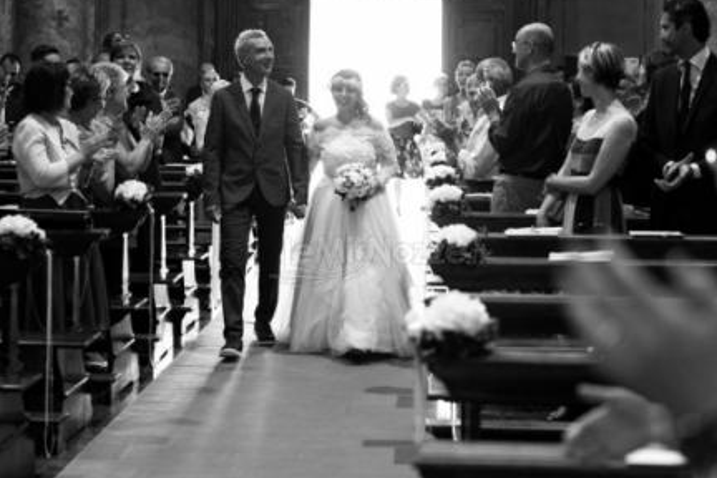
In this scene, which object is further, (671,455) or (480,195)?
(480,195)

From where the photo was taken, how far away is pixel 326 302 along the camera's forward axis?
1205 centimetres

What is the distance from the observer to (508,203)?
1112 cm

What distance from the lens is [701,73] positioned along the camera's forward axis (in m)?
8.18

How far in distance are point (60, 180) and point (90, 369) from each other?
1.12m

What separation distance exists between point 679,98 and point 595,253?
949 mm

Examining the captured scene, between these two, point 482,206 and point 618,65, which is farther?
point 482,206

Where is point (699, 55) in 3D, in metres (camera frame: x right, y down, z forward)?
(1.51, -0.81, 8.21)

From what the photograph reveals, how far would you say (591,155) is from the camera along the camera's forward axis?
8.62m

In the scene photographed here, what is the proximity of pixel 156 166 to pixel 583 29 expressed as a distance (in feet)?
46.8

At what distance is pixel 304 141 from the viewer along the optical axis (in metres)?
12.4

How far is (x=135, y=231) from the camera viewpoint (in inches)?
461

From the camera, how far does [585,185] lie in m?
8.58

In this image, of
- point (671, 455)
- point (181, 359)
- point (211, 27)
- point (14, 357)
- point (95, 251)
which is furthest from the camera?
point (211, 27)

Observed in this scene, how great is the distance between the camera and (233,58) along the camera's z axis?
26.4m

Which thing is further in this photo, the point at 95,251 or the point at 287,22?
the point at 287,22

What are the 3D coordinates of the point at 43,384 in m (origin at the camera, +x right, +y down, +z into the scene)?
(-1.44, 0.67, 8.55)

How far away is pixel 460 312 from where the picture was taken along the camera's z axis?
203 inches

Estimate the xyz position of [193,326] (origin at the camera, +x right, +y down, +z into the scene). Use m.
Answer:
(-1.17, 0.62, 13.16)

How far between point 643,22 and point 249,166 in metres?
14.2

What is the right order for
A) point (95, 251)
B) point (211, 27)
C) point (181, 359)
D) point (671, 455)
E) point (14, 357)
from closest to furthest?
point (671, 455) < point (14, 357) < point (95, 251) < point (181, 359) < point (211, 27)

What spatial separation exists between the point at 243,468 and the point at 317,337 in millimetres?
3774

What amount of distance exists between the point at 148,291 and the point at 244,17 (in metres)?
15.9
